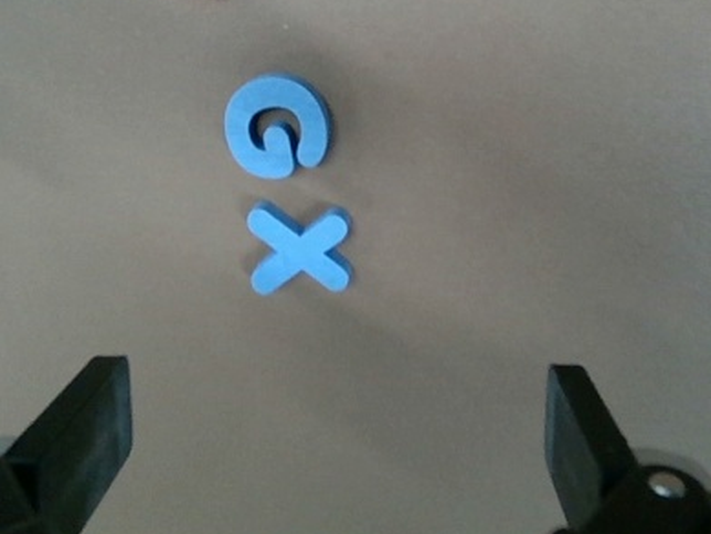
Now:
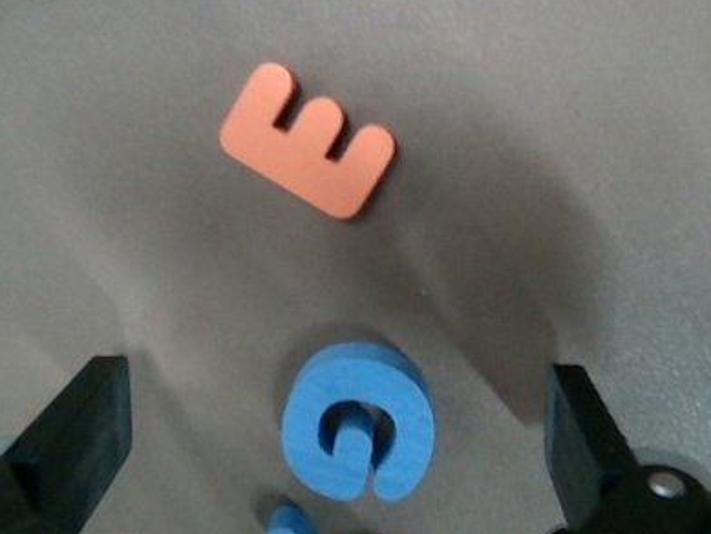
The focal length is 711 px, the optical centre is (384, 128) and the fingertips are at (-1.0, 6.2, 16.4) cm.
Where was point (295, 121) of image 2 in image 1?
out of view
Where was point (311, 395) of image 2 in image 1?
[235, 115]
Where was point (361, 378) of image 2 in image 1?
[263, 93]
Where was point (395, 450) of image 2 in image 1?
[303, 132]
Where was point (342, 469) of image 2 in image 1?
[275, 157]
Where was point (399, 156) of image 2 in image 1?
out of view
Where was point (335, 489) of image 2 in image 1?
[277, 172]
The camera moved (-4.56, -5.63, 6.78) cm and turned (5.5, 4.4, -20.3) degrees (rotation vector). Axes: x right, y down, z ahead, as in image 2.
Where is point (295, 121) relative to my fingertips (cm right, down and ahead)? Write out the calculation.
Match in image 1: out of view, so can't triangulate
Estimated depth ≈ 14.5 cm
Right of the camera = (x − centre x) × depth ÷ focal length = (295 − 384) × 14.5 ÷ 711 = -1.8 cm
Down from the camera = (y − centre y) × depth ÷ focal length = (121 − 128) × 14.5 ÷ 711 = -0.1 cm
From the fingertips = (right, down, depth) − fingertips = (-1.8, -0.1, 14.5) − (-1.0, 6.2, 16.4) = (-0.8, -6.3, -1.9) cm
Would the fingertips close on that exact spot? no
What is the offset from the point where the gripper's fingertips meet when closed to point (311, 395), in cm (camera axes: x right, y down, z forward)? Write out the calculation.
Match in image 1: (235, 115)
Lens distortion: small
Without the rotation = (235, 115) rotated by (-5.5, -4.4, 20.3) degrees = (180, 121)
Parallax in y = 121 − 395 = -274 px
Pixels from centre = 121 − 128 = -7 px
Depth = (focal length × move down − pixels from centre × move ahead) ÷ parallax = (711 × (-5.63) − (-7) × 6.78) ÷ (-274) = (-4002.93 − (-47.46)) ÷ (-274) = -3955.47 ÷ (-274) = 14.4 cm
Right of the camera = (x − centre x) × depth ÷ focal length = (311 − 384) × 14.4 ÷ 711 = -1.5 cm
Down from the camera = (y − centre y) × depth ÷ focal length = (395 − 128) × 14.4 ÷ 711 = 5.4 cm
From the fingertips = (right, down, depth) − fingertips = (-1.5, 5.4, 14.4) − (-1.0, 6.2, 16.4) = (-0.5, -0.8, -2.0) cm
Would the fingertips close on that exact spot? yes
